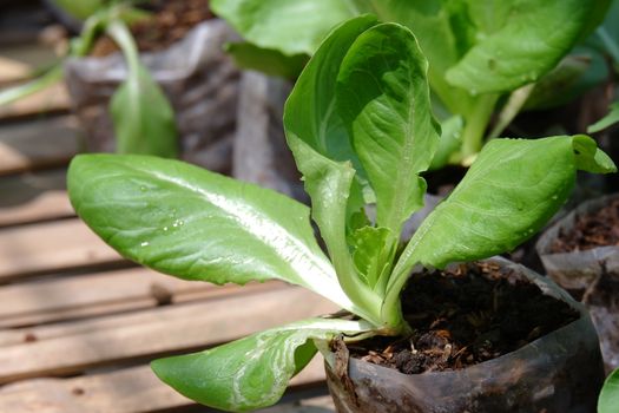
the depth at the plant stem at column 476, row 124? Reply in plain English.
The depth is 84.4 cm.

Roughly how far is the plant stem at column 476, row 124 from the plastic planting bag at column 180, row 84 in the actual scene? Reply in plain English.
Somewhere around 25.6 cm.

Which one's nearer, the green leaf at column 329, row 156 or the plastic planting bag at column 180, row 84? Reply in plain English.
the green leaf

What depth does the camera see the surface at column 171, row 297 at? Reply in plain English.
The surface at column 171, row 297 sits about 89.8 cm away.

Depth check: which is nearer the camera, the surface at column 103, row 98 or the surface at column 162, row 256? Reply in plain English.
The surface at column 162, row 256 is the nearer one.

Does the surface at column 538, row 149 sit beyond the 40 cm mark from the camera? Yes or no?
yes

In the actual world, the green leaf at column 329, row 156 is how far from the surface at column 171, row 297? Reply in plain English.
About 22.2 cm.

